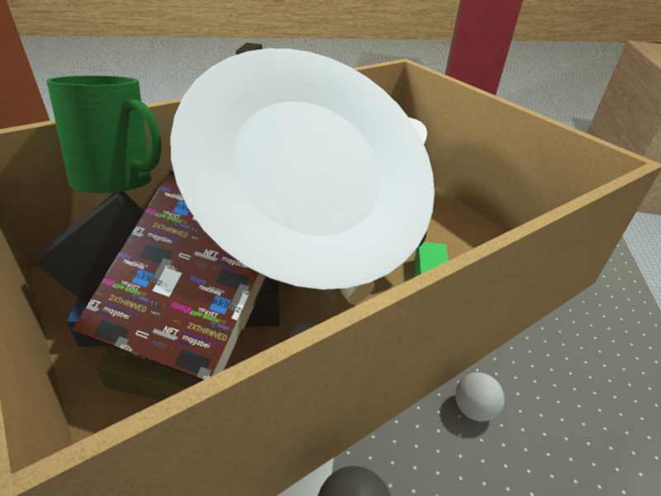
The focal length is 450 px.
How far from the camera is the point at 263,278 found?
412mm

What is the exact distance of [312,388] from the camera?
0.956 ft

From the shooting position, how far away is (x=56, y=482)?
0.201 metres

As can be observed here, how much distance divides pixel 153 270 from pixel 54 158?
212 millimetres

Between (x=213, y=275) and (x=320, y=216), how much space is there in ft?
0.364

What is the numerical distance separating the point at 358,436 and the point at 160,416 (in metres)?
0.213

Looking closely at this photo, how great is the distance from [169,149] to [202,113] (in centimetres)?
17.6

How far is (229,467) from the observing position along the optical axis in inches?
11.21

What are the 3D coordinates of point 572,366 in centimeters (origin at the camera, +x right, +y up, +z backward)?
(25.4, -12.5, -46.8)

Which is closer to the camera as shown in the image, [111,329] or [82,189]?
[111,329]

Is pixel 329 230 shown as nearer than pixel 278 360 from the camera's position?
No

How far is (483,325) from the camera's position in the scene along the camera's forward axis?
416mm

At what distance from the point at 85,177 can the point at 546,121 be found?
520mm

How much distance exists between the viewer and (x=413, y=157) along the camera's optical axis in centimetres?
47.0

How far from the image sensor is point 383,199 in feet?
1.469

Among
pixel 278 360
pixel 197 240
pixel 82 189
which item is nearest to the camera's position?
pixel 278 360

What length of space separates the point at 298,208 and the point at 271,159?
0.179 ft

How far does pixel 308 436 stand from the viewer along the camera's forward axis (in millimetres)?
328

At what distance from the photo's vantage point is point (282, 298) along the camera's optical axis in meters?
0.519

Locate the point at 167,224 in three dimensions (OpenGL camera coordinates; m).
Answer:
(-0.150, 0.022, -0.409)

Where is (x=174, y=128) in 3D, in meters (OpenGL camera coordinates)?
(-0.134, 0.103, -0.384)

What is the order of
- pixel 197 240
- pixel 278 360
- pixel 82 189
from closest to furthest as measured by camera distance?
1. pixel 278 360
2. pixel 197 240
3. pixel 82 189

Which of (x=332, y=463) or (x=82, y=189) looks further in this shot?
(x=82, y=189)
